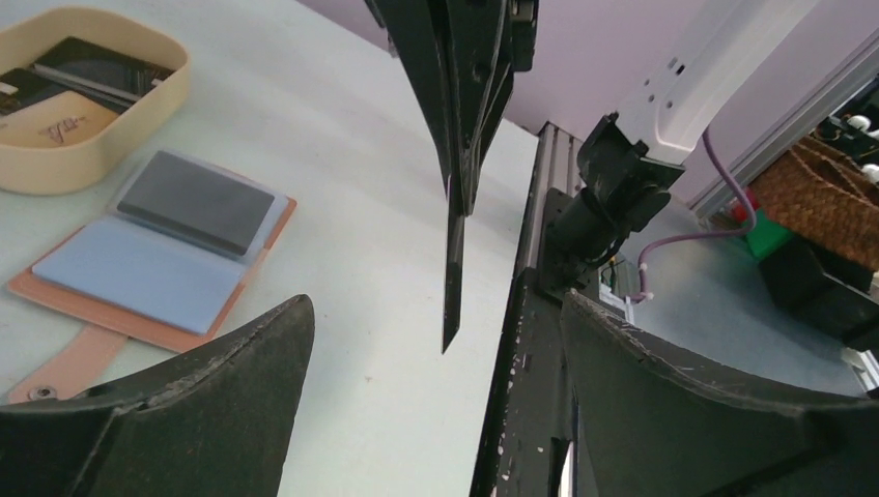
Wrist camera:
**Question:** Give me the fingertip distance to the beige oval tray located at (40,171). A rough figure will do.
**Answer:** 276 mm in a straight line.

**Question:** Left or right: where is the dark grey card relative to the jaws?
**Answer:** Easy: left.

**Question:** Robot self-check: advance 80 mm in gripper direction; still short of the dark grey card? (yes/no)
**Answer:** Yes.

